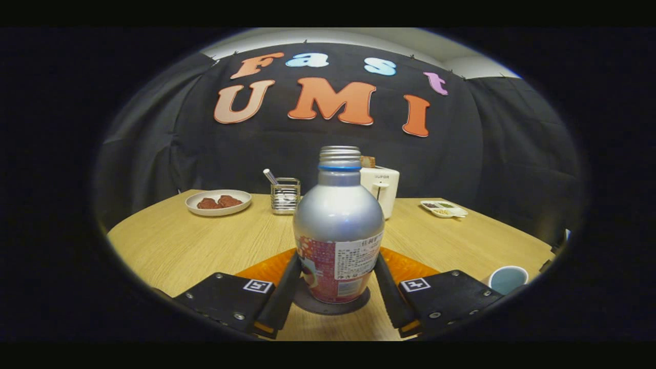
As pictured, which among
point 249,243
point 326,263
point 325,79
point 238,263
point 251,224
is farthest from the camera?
point 325,79

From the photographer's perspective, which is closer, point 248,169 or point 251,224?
point 251,224

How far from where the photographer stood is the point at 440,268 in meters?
0.205

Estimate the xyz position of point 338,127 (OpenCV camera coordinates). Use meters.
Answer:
(0.027, -0.310, 0.663)

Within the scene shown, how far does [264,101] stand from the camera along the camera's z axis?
0.613 meters

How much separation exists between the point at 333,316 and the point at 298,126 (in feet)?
2.355

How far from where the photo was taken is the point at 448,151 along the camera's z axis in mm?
701

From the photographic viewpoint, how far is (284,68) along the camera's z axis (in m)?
0.567

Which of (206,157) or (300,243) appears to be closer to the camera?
(300,243)

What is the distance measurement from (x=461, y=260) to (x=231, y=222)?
0.506 metres

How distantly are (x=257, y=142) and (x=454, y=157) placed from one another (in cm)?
98.5

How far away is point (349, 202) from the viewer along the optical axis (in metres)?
0.102

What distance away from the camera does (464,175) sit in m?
0.732

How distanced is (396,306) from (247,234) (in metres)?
0.324

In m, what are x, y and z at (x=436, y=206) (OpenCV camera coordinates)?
(0.383, 0.065, 0.528)

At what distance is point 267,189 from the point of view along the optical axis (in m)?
0.725

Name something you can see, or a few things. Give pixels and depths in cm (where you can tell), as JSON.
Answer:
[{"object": "dark round coaster", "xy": [331, 306], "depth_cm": 13.5}, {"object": "table", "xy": [169, 246]}]

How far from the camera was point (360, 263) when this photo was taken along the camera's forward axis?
0.106 meters
